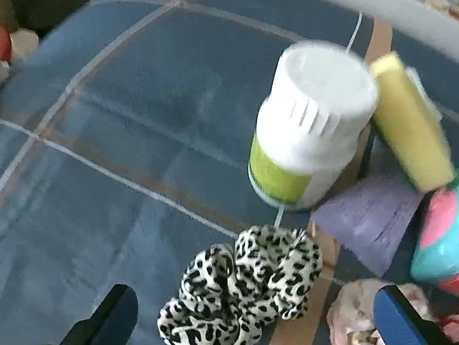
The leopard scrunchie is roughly 5.3 centimetres across.
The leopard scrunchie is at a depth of 15.5 centimetres.
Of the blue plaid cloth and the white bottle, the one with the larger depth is the blue plaid cloth.
